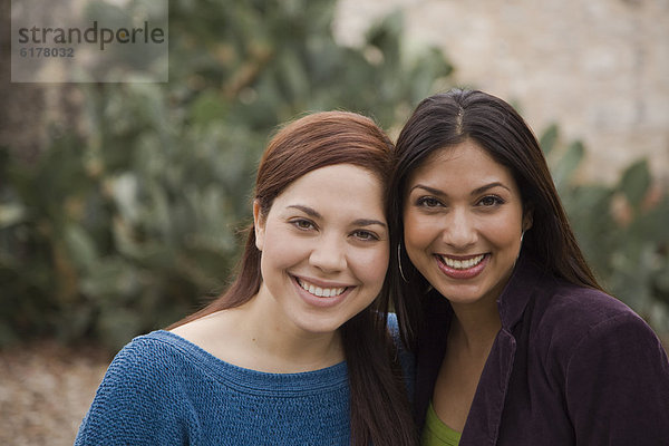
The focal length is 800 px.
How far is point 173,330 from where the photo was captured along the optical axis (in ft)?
7.29

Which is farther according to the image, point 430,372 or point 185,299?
point 185,299

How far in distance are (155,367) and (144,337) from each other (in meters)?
0.11

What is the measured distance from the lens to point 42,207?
17.6 feet

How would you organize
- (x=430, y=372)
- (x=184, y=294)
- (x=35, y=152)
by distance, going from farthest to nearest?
(x=35, y=152) > (x=184, y=294) > (x=430, y=372)

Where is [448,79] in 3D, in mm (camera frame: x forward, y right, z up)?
(7254, 1041, 1306)

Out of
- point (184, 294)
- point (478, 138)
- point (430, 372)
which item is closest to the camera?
point (478, 138)

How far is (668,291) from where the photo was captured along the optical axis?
225 inches

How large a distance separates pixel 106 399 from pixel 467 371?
102 cm

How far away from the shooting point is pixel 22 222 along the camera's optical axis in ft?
17.6

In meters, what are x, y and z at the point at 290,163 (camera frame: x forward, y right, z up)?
(2.15, -0.12, 0.16)

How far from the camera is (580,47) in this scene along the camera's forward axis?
9.88 metres

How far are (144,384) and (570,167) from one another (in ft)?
14.1

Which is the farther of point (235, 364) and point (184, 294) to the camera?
point (184, 294)

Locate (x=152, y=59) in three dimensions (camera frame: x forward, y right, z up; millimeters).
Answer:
(6188, -1417, 1270)

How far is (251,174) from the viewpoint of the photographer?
204 inches

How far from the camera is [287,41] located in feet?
21.0

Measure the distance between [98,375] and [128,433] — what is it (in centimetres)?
311

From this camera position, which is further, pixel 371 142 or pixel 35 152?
pixel 35 152

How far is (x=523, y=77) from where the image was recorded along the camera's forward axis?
32.5 ft

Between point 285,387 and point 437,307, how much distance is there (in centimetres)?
58

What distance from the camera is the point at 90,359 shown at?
5.14 m

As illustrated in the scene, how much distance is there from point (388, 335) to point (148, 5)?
15.0 ft
